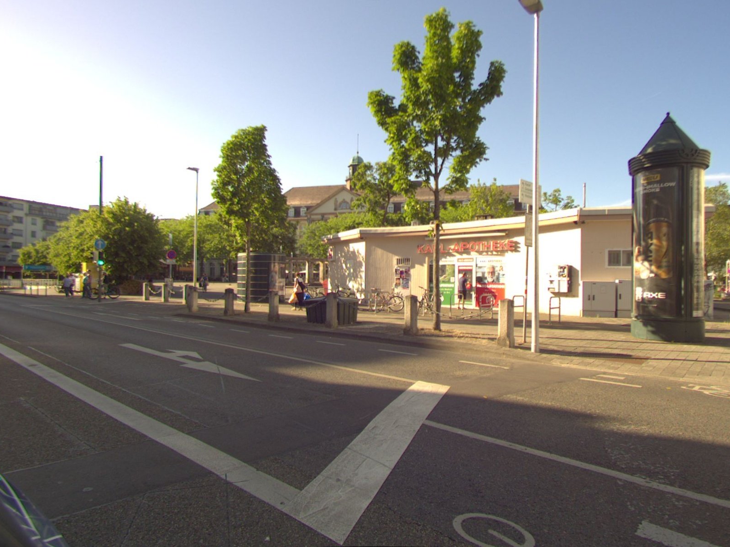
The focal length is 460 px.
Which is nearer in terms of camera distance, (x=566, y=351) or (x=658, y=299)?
(x=566, y=351)

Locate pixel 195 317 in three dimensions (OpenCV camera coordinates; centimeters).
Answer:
(-655, 164, 1779)

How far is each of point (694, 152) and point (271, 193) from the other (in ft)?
45.6

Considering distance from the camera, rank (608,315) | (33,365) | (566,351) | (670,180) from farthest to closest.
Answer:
(608,315) > (670,180) > (566,351) > (33,365)

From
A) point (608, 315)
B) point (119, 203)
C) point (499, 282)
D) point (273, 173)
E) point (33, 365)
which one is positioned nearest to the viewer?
point (33, 365)

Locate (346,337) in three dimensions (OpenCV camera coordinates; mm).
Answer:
(-487, 1602, 11822)

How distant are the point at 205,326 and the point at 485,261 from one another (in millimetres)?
12810

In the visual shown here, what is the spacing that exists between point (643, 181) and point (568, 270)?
23.1 ft

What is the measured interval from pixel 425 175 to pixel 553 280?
9.08 meters

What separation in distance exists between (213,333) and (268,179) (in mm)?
8828

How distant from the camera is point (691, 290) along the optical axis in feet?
33.6

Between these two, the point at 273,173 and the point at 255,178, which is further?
the point at 273,173

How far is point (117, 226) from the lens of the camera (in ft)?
113

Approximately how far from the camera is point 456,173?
12289 mm

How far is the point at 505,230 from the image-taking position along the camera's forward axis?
20095 mm

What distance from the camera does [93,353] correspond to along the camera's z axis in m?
8.09

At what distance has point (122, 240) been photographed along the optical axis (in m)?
35.2

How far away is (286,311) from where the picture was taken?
19021 millimetres

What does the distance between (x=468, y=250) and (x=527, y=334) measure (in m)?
10.9

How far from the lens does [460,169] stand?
42.1 feet

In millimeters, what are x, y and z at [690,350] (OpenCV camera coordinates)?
(6428, 1487, 8824)

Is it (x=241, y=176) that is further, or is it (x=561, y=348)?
(x=241, y=176)

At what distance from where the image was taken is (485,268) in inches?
826
